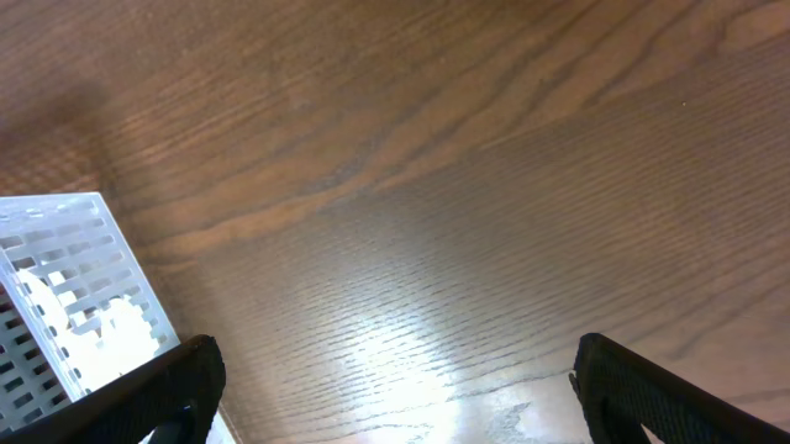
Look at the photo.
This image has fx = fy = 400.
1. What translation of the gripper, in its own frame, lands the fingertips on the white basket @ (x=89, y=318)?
Left: 7.4 in, down: 3.4 in and forward: 5.0 in
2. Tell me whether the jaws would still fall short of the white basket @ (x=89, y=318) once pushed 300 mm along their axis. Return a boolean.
False
